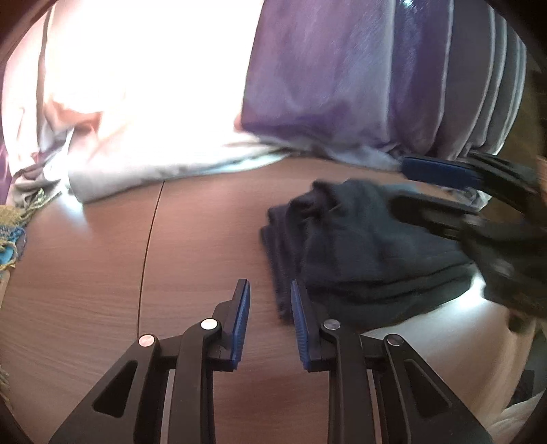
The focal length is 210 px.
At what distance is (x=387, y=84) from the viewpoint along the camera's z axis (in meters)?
0.264

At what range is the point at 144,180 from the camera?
0.874 ft

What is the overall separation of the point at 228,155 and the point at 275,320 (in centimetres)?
25.9

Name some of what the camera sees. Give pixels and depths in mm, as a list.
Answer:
- brown wooden table (103, 273): 172 mm
- curtains (342, 75): 242 mm

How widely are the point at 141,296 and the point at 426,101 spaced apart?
595 mm

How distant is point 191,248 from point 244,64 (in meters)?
0.287

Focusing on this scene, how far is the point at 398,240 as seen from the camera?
160 mm

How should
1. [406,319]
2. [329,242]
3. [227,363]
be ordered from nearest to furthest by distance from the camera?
[227,363] → [329,242] → [406,319]

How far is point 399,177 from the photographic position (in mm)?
436

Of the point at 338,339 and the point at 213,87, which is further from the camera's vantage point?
the point at 213,87

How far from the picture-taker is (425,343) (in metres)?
0.168

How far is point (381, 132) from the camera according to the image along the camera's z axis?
1.306ft

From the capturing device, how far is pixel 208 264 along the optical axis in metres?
0.206

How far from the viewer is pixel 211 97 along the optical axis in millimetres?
276

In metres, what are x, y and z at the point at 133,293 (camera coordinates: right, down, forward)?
(-0.133, 0.061, 0.168)

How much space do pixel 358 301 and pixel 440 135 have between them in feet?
1.699

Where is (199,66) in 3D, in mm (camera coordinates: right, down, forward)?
(-106, -244, 228)

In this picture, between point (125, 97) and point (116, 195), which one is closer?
point (125, 97)
